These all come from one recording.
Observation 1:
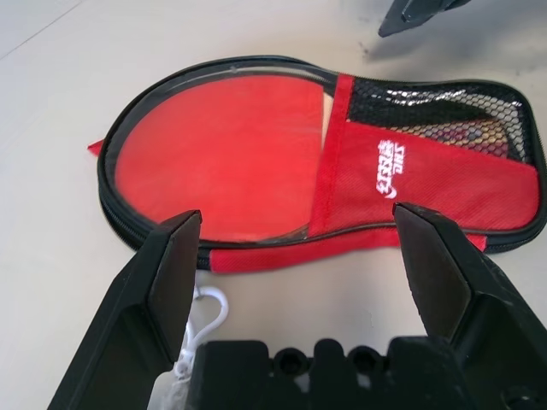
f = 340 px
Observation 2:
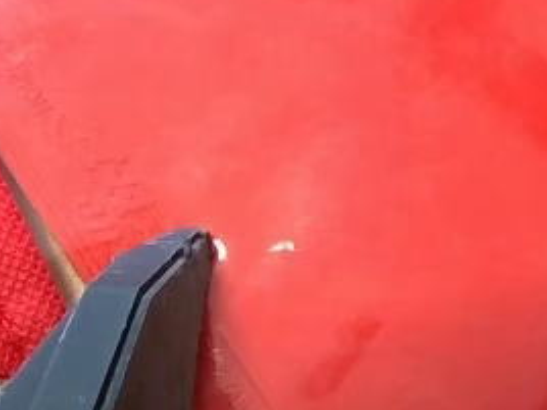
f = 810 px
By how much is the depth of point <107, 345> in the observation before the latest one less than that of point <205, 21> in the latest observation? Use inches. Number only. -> 2.3
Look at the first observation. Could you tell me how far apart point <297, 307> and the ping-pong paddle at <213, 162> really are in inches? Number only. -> 4.2
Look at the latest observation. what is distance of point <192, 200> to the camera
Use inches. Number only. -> 4.7
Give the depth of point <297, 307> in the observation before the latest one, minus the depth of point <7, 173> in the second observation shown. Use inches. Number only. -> 2.2
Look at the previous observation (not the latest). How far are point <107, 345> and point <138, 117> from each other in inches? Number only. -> 8.5
